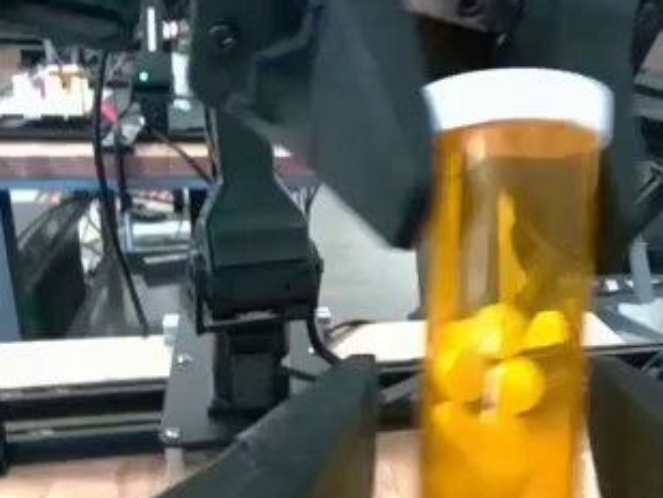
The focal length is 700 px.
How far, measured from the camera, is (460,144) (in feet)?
0.332

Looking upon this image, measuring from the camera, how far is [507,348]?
0.095 m

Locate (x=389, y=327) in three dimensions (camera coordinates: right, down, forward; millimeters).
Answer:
(57, 76, 672)

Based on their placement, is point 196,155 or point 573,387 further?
point 196,155

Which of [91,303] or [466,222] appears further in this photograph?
[91,303]

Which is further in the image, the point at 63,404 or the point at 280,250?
the point at 63,404

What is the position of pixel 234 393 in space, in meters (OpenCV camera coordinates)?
(-0.066, 0.102, 0.503)

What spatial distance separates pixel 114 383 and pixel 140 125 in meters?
1.065

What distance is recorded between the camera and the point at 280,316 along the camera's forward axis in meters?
0.493

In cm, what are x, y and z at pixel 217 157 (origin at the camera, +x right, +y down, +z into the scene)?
(-7.8, -6.4, 50.7)

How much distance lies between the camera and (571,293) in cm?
9.5

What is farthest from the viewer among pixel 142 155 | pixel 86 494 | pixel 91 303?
pixel 91 303

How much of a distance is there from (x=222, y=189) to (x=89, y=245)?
213.0 centimetres

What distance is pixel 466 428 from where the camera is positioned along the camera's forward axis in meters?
0.096

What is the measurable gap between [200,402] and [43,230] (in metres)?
1.546

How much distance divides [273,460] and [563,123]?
0.061m

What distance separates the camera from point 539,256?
9.6 cm

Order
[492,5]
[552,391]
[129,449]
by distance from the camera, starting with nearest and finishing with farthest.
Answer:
[552,391]
[492,5]
[129,449]

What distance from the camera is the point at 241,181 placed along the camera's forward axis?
1.648 ft

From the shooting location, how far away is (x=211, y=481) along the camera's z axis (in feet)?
0.219

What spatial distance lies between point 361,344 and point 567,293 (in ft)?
1.811

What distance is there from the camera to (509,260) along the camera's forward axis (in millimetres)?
96

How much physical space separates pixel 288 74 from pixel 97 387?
0.455 m
